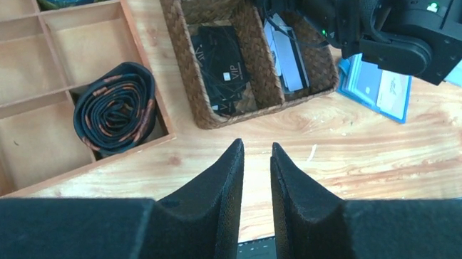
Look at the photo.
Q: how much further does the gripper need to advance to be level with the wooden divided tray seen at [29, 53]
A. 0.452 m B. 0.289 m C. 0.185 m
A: C.
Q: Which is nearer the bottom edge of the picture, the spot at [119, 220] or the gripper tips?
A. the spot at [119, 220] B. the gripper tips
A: A.
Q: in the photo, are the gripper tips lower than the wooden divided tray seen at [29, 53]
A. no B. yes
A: B.
